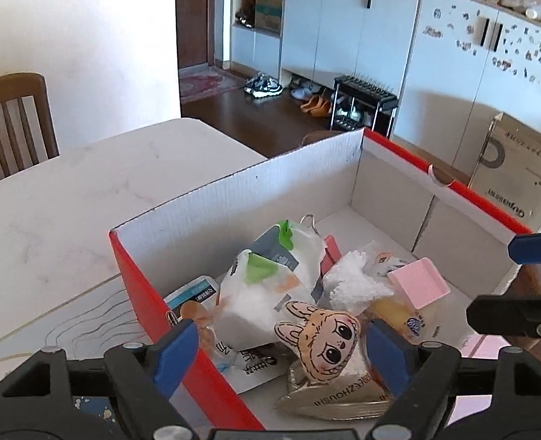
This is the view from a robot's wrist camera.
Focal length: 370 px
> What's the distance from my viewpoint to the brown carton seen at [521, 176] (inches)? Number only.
54.3
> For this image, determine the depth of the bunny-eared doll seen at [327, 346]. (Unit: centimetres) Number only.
23.0
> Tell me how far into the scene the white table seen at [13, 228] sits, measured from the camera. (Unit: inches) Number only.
15.6
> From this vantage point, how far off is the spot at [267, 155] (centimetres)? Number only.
201.9
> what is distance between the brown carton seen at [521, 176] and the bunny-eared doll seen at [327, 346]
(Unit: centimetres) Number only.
160.0
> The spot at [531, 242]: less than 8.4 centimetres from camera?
no
